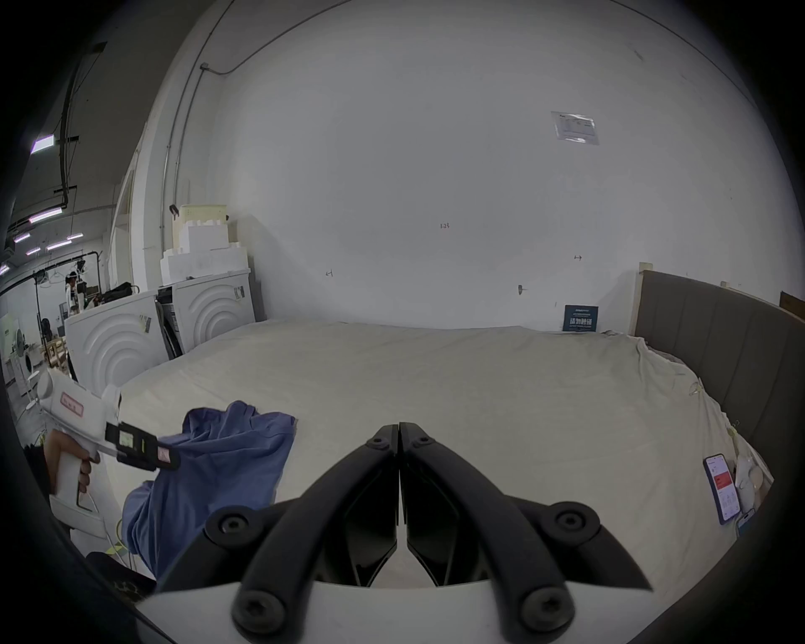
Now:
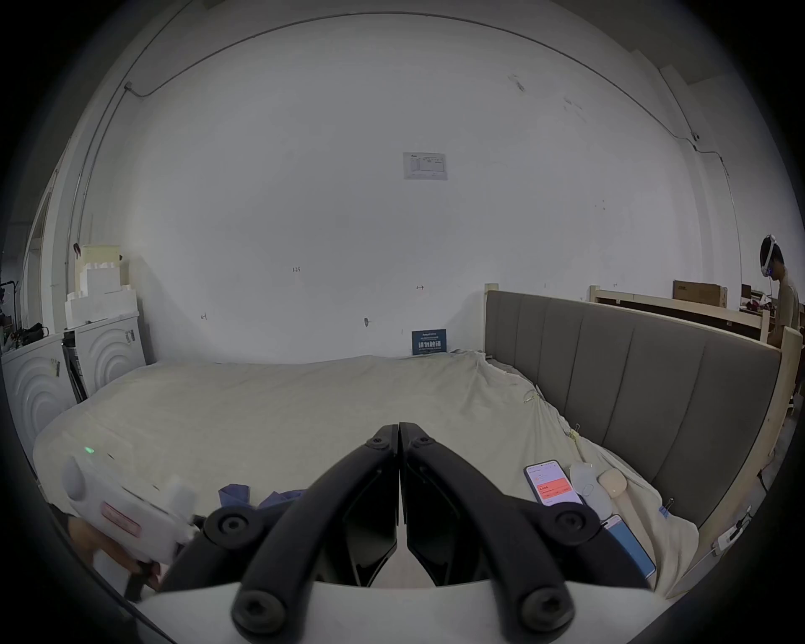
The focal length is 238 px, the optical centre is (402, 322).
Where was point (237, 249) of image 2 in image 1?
[372, 202]
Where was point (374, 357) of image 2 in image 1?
[525, 329]
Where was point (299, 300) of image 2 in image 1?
[447, 260]
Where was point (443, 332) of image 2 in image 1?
[595, 310]
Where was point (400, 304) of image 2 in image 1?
[557, 274]
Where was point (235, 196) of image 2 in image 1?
[366, 148]
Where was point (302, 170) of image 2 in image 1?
[444, 123]
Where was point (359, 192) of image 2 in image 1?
[511, 148]
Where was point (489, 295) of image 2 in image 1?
[644, 275]
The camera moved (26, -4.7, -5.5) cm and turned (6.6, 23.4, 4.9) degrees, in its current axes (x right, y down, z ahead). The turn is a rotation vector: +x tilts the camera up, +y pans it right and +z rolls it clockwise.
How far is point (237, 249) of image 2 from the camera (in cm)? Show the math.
In image 1: (372, 202)
Lens distortion: too large to triangulate
Depth by eye ~ 103.2 cm
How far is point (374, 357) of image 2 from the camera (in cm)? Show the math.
In image 1: (525, 329)
Lens distortion: too large to triangulate
Depth by eye ~ 114.5 cm
